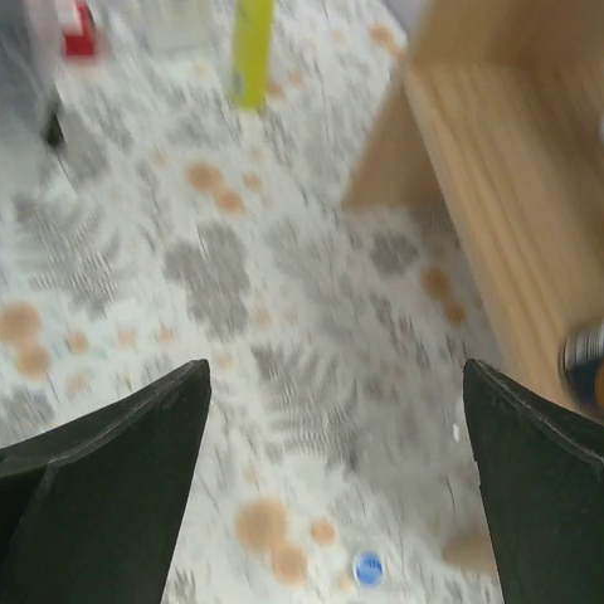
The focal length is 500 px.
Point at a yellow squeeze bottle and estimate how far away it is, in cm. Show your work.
Position in the image: (254, 49)
Edge pixels: (233, 52), (268, 55)
Apparent size = √((268 − 233)² + (55 − 52)²) = 35 px
Actual size ≈ 3.9 cm
Distance from the camera = focal length × actual size ÷ apparent size = 500 × 3.9 ÷ 35 = 55.7 cm
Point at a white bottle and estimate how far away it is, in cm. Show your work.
Position in the image: (176, 24)
Edge pixels: (145, 26), (210, 26)
Apparent size = 210 − 145 = 65 px
Actual size ≈ 7.3 cm
Distance from the camera = focal length × actual size ÷ apparent size = 500 × 7.3 ÷ 65 = 56.2 cm
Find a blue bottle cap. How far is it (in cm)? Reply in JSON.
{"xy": [369, 566], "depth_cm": 43.5}
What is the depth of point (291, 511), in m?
0.45
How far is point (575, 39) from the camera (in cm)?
39.9
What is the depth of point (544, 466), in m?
0.09
